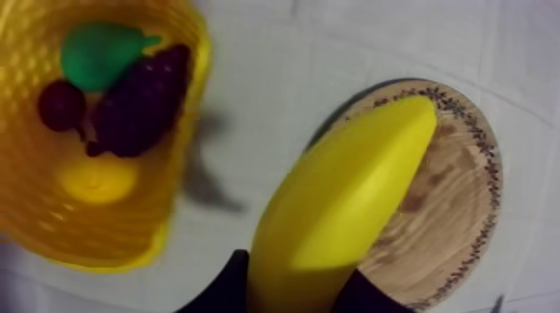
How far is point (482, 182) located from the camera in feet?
1.18

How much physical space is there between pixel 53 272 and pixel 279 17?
38.9cm

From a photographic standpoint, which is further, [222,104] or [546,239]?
[546,239]

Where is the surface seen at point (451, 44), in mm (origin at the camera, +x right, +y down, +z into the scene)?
(209, -140, 335)

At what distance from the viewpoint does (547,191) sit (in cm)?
40.9

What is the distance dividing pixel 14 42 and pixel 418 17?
41.4 cm

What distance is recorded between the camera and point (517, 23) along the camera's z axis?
348 mm

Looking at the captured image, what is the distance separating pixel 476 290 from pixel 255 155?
400 millimetres

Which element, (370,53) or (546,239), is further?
(546,239)

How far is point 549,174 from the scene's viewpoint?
40.4 centimetres

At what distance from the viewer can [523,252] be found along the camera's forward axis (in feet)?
1.37

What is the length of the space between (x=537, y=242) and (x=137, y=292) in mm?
629

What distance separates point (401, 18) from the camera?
0.32 m

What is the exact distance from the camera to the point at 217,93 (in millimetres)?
302

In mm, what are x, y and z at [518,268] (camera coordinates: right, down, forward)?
(413, 188, 420)

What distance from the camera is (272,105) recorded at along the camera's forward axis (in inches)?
12.39

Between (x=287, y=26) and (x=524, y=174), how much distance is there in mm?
409

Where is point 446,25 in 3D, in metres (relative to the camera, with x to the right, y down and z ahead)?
(0.202, -0.163, 0.329)

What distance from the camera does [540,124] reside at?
1.257 feet

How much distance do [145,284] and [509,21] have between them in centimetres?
59.1
